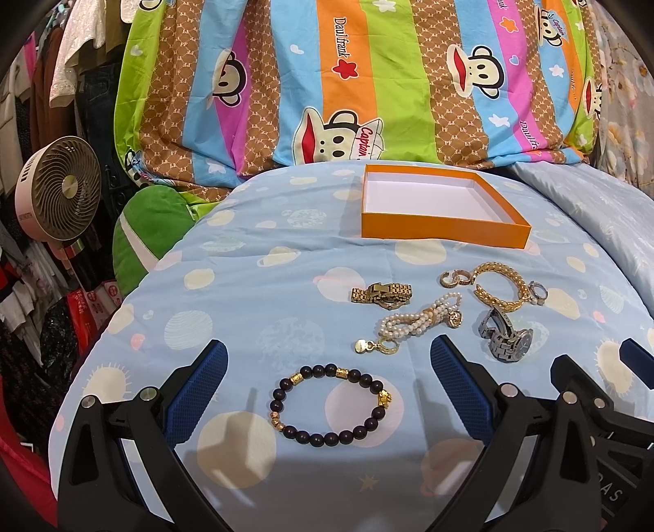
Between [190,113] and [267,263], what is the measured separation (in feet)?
1.585

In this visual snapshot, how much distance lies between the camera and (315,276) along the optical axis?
22.8cm

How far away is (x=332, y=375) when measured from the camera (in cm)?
14.9

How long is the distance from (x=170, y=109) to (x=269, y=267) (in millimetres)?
528

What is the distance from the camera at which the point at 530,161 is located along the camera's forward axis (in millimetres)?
456

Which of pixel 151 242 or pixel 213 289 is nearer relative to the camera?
pixel 213 289

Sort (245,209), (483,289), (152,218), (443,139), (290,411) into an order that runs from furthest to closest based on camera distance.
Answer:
(443,139) > (152,218) > (245,209) > (483,289) > (290,411)

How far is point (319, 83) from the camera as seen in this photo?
0.486m

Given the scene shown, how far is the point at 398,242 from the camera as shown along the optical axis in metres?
0.256

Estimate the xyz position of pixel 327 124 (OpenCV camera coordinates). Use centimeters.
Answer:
(0.1, -32.6, 51.5)

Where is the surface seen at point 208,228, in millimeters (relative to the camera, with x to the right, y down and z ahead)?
(-168, -53, 328)

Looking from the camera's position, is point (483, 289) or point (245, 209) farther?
point (245, 209)

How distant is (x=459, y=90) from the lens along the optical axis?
49.0cm

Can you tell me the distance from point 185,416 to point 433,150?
619mm

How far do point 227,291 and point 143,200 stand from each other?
0.459 m

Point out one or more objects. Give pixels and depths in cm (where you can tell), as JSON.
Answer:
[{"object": "gold watch band", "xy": [382, 293]}, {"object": "gold chain bracelet", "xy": [501, 284]}, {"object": "green cushion", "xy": [151, 228], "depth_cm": 46.3}, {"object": "empty orange box", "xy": [444, 232], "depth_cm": 24.5}, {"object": "striped cartoon-print quilt", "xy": [347, 82], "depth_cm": 49.4}, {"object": "pearl bracelet", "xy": [413, 325]}]

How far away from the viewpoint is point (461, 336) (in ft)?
0.526

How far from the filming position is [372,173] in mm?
409
